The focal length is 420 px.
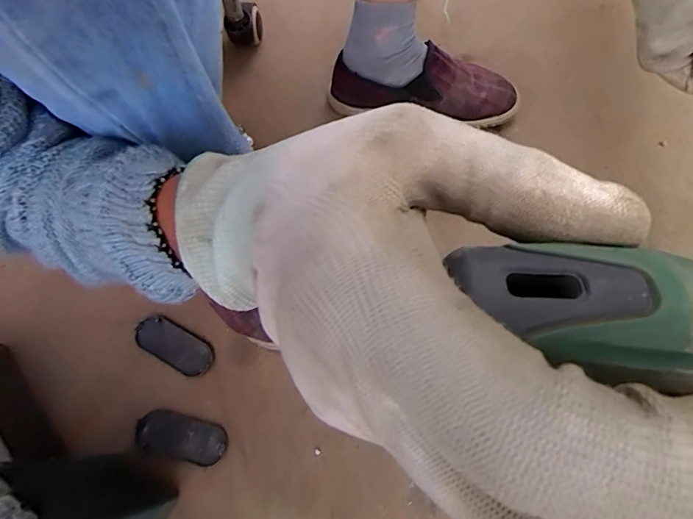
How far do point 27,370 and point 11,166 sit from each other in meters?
0.308

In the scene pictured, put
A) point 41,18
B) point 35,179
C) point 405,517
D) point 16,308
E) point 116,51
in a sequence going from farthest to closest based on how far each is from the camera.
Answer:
1. point 16,308
2. point 405,517
3. point 35,179
4. point 116,51
5. point 41,18

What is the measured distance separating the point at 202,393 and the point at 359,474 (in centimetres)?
17.4

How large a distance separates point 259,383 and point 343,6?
0.546m

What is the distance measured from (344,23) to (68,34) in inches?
21.48

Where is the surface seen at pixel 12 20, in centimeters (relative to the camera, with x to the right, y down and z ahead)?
(-11.1, -8.0, 14.0)

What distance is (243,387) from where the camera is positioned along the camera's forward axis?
0.424 meters

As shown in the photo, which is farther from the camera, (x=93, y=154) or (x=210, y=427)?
(x=210, y=427)

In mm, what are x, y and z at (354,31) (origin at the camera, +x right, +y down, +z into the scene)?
(9, -254, 468)

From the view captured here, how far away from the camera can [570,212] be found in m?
0.088

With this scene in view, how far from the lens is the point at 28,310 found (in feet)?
1.502

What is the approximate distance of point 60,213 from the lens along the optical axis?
194mm

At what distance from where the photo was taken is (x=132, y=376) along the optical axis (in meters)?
0.431

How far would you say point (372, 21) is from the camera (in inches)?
17.84

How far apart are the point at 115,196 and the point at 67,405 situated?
32.6 cm

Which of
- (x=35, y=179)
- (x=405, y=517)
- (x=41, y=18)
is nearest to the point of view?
(x=41, y=18)

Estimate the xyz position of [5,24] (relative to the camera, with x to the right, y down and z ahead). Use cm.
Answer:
(-11.5, -7.9, 14.2)

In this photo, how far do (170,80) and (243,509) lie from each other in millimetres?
367

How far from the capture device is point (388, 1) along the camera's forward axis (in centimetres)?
44.1

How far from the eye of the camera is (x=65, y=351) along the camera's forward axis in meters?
0.441

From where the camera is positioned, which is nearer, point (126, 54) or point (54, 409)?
point (126, 54)

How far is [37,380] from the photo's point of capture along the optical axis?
41.4cm

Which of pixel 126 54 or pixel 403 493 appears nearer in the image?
pixel 126 54
